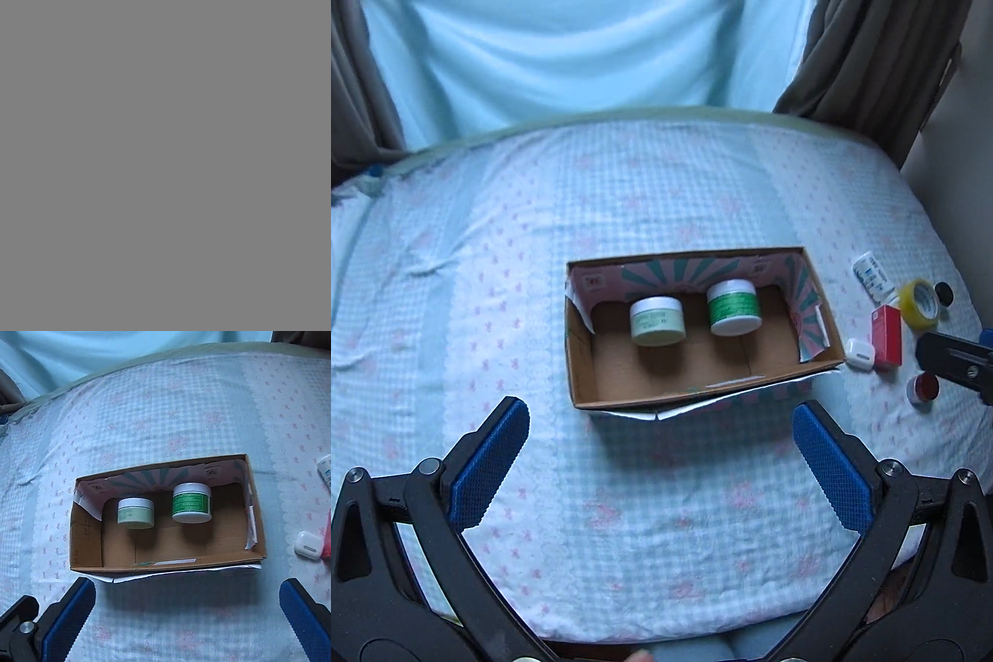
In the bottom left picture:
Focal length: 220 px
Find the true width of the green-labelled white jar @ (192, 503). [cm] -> Looks like 6.4 centimeters.
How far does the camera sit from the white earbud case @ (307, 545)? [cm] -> Looks like 34.5 centimeters.
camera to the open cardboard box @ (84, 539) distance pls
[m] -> 0.374 meters or so.
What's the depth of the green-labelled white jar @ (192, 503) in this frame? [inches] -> About 14.0 inches from the camera.
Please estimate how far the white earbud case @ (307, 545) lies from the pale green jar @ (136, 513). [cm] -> That's roughly 30.9 centimeters.
